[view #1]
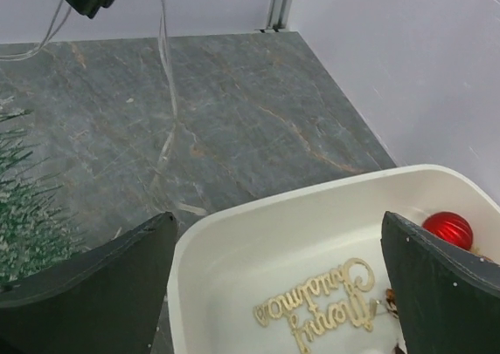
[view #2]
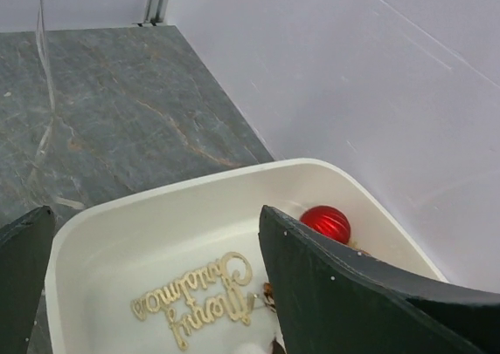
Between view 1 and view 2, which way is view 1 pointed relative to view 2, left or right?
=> left
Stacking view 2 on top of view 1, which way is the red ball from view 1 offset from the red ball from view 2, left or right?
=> right
